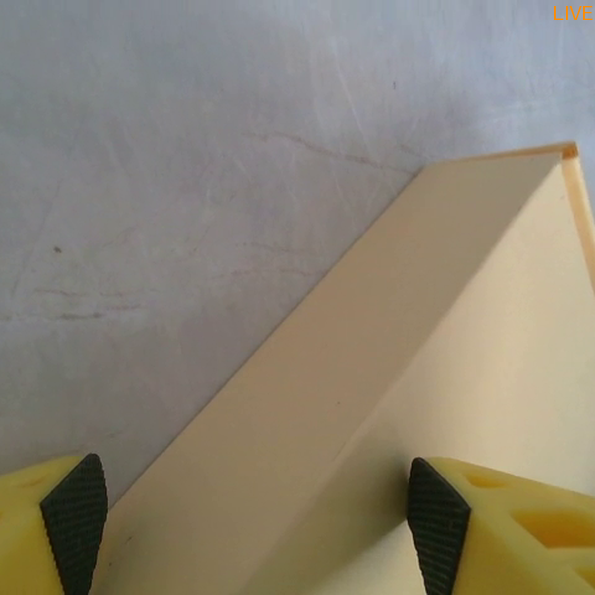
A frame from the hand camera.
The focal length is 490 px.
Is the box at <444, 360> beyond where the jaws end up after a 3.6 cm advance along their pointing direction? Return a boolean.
false
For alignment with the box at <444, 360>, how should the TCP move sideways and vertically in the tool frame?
3.9 cm right, 1.8 cm up
